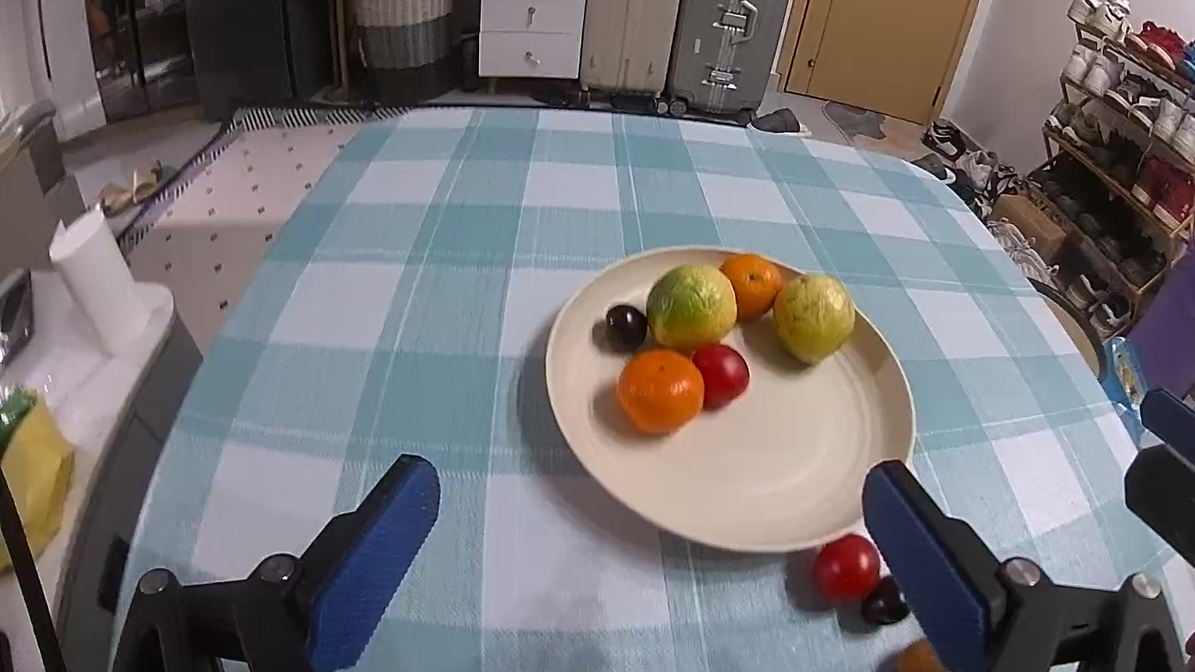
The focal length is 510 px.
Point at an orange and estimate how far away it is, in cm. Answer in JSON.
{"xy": [662, 389], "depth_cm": 22.7}
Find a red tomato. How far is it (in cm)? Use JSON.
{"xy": [846, 570], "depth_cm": 18.0}
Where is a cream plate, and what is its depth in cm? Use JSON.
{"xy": [768, 473], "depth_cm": 23.7}
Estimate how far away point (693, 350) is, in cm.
26.2
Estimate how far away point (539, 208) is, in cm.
37.5
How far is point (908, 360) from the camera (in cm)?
31.5
